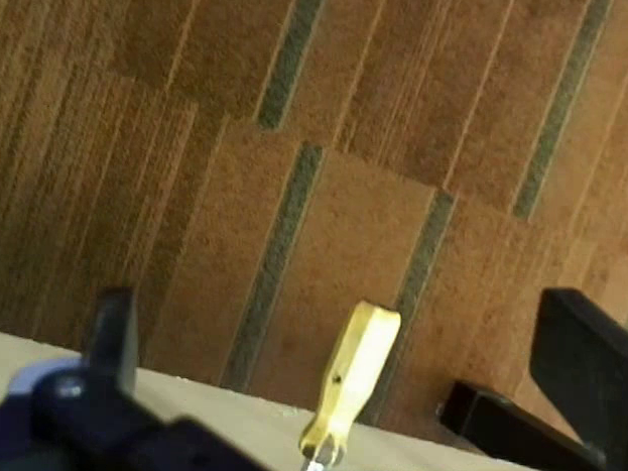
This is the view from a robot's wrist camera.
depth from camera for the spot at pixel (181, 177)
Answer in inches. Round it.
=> It's about 51 inches away.
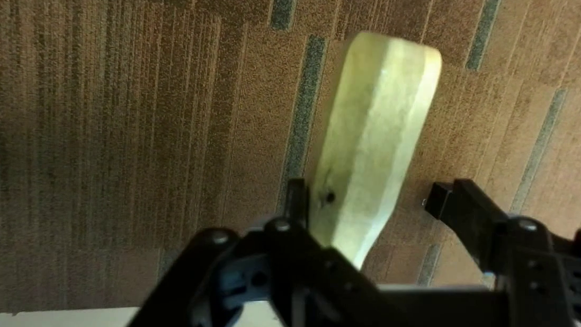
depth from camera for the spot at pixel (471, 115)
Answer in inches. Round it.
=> It's about 48 inches away.
